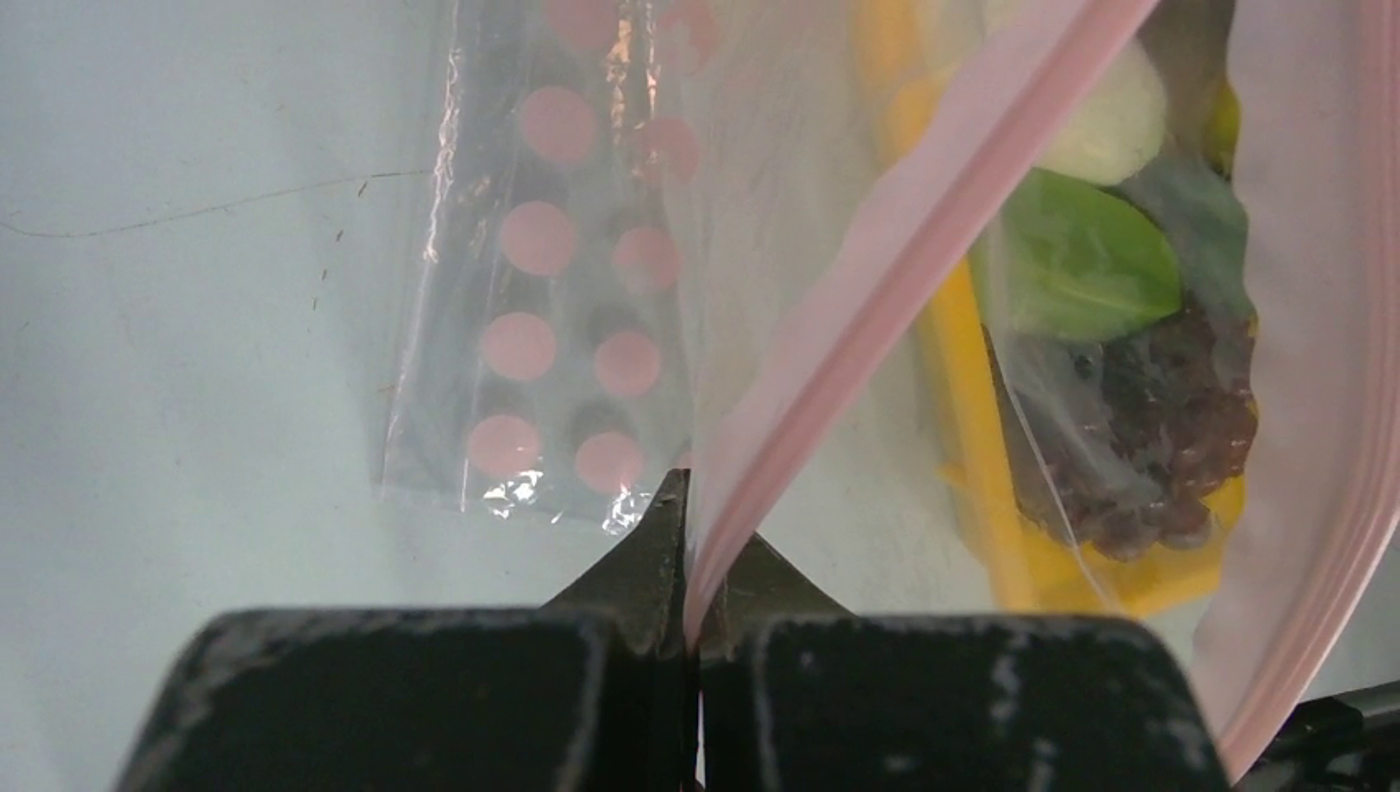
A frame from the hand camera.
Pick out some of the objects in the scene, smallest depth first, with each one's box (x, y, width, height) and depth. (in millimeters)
- green plastic leaf: [971, 168, 211, 172], 246 mm
- green plastic leaf: [1116, 157, 139, 163], 254 mm
- purple grape bunch: [994, 297, 262, 266], 259 mm
- yellow tray: [852, 0, 391, 617], 261 mm

